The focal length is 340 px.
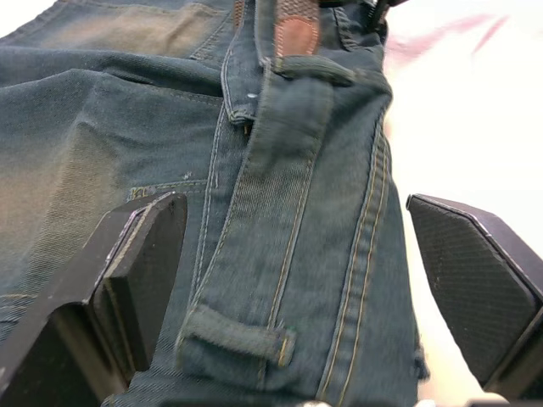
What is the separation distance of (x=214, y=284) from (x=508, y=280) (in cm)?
12.4

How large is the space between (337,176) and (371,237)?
0.128ft

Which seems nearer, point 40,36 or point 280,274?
point 280,274

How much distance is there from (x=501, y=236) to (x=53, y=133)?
0.258 meters

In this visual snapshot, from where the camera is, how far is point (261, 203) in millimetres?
182

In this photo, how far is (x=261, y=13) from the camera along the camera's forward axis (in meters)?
0.241

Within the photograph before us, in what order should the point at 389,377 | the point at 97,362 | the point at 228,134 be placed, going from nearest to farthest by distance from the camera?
the point at 97,362
the point at 389,377
the point at 228,134

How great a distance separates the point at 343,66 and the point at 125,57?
154 millimetres

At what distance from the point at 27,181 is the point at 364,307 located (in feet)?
0.716

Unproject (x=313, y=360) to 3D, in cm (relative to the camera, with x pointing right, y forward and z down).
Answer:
(1.8, 14.7, 7.0)

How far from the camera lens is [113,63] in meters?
0.240

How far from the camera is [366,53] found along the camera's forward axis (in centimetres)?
24.2

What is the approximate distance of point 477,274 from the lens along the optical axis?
0.232 ft

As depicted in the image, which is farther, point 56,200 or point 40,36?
point 40,36

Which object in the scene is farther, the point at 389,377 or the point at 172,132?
the point at 172,132

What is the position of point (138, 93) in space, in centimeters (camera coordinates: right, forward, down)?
(-9.2, 23.1, -7.5)

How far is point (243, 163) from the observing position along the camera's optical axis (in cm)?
18.6

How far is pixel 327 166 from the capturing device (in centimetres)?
19.4

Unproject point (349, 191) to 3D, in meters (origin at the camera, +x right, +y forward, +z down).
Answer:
(0.043, 0.187, -0.006)

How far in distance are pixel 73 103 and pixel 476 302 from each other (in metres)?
0.258

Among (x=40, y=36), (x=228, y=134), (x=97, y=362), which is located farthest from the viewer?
(x=40, y=36)

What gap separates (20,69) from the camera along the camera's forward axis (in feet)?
0.841

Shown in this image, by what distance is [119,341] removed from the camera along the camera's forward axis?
6.4 centimetres
